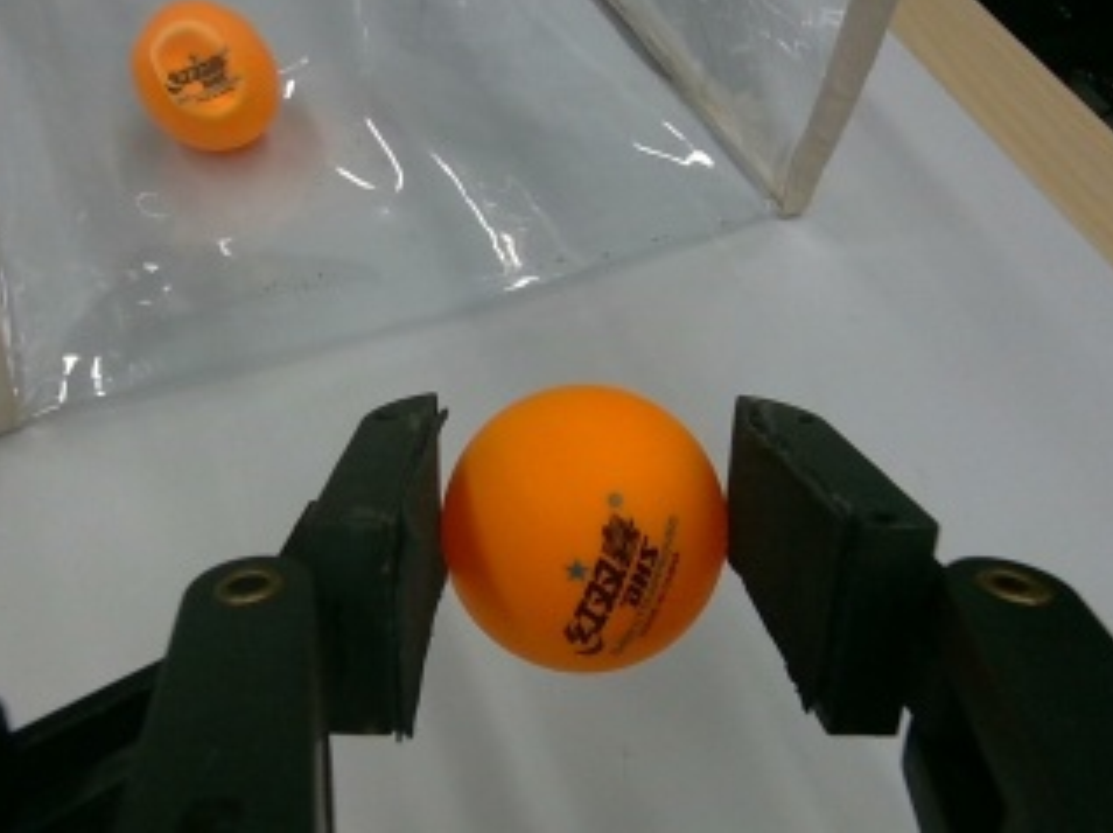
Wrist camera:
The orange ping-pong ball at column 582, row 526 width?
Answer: 3.1 cm
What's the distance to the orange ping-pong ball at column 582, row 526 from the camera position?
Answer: 7.6 cm
